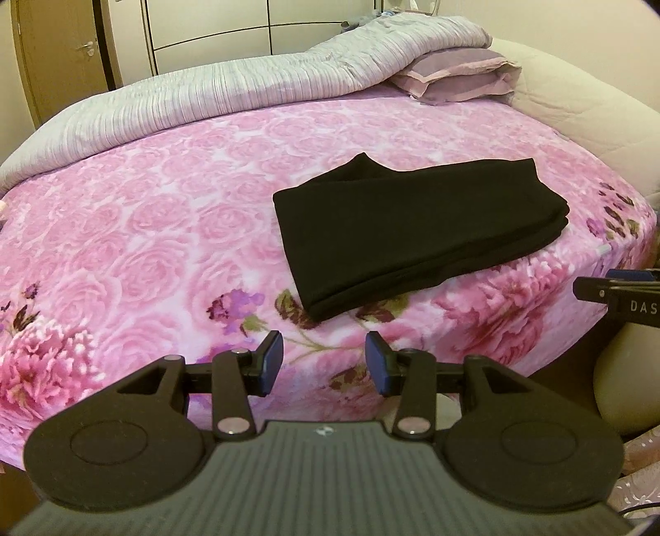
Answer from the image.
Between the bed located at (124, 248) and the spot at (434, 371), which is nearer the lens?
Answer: The spot at (434, 371).
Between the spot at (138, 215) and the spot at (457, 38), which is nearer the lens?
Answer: The spot at (138, 215).
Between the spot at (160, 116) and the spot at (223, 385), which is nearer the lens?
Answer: The spot at (223, 385).
